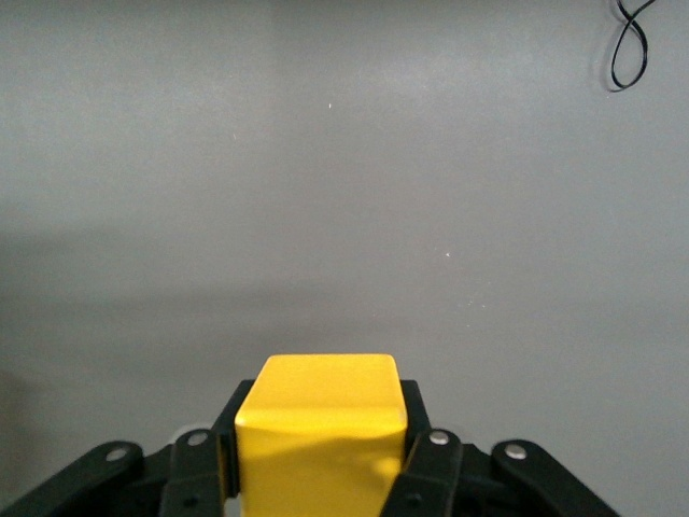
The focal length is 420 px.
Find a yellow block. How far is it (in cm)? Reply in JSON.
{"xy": [321, 419], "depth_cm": 11.9}
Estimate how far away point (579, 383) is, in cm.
57.2
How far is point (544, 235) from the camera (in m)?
0.525
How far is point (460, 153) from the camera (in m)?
0.504
